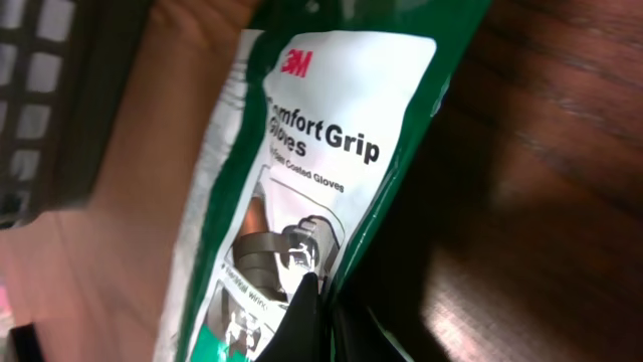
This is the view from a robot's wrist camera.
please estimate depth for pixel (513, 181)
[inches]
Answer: approx. 3.9 inches
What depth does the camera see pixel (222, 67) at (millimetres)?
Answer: approx. 183 millimetres
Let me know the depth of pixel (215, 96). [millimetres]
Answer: approx. 186 millimetres
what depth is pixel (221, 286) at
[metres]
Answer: approx. 0.159 metres
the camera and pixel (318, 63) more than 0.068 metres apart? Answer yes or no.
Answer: yes
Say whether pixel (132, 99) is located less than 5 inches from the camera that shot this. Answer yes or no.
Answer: no
